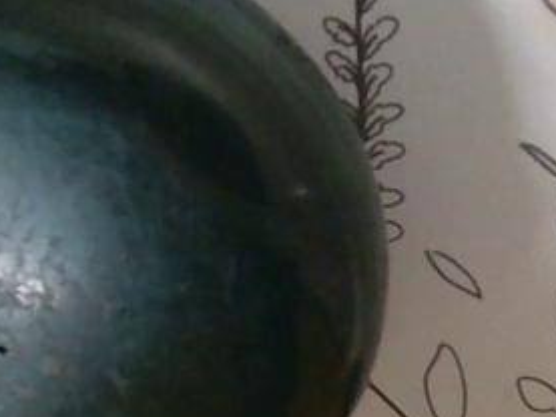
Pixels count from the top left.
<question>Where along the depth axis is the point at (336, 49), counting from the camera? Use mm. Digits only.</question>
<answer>63</answer>
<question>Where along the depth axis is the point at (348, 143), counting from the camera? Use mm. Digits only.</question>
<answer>54</answer>
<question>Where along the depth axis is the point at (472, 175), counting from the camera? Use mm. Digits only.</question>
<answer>65</answer>
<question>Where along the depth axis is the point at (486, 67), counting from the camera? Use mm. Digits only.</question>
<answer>62</answer>
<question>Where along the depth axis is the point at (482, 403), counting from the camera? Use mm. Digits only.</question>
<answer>74</answer>
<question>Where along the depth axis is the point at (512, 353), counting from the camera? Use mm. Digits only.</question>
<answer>71</answer>
